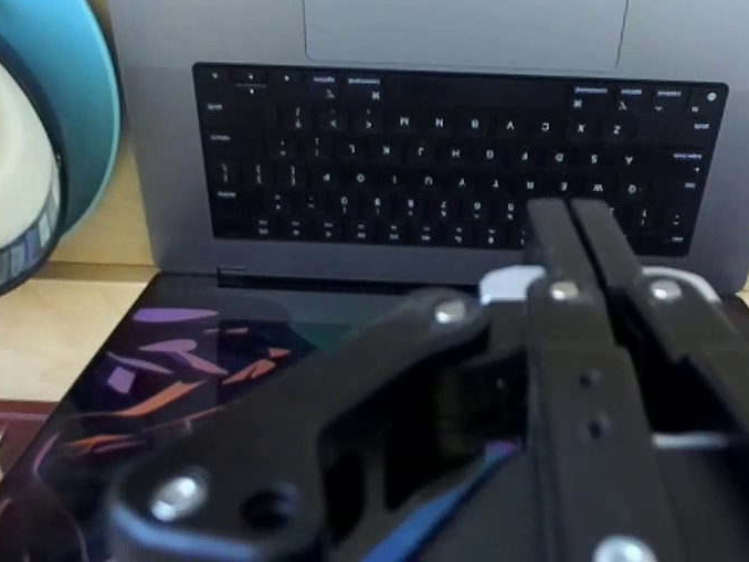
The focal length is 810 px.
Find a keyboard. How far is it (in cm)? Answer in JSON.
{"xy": [359, 157], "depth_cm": 44.5}
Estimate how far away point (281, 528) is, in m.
0.09
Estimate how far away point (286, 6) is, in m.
0.40
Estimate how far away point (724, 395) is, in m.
0.10
